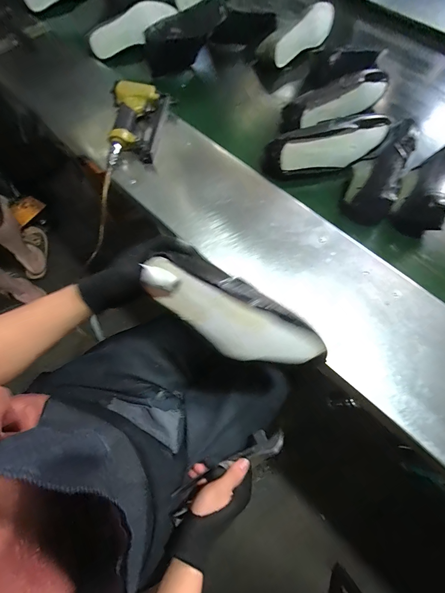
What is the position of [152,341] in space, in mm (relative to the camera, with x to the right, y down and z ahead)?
(-130, 83, 528)

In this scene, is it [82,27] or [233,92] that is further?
[82,27]

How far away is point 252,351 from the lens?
0.361m

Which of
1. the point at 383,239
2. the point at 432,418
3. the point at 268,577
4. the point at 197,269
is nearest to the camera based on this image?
the point at 197,269

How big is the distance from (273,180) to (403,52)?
180.3cm

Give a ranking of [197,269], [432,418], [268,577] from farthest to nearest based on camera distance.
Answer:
[268,577]
[432,418]
[197,269]

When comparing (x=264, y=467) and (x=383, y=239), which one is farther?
(x=264, y=467)

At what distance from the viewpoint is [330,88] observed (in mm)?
655

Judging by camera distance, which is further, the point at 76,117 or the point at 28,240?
the point at 28,240

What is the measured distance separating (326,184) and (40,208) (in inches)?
49.50

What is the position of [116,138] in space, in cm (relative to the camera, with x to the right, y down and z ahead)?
(-22.3, -33.0, 59.4)

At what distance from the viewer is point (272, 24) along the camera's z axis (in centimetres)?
86.8

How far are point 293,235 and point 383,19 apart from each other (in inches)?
77.51

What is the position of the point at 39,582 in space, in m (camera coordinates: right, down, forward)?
(-0.124, 0.194, 0.193)

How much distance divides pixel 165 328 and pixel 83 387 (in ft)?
0.550

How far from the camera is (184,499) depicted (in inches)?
17.06

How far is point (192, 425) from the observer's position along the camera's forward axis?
0.486 m

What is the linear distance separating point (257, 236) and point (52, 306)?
0.358 metres

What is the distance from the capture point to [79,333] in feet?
2.146

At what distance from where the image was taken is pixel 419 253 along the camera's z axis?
583 millimetres

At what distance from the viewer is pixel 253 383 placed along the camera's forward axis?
554mm

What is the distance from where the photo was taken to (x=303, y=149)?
592 millimetres
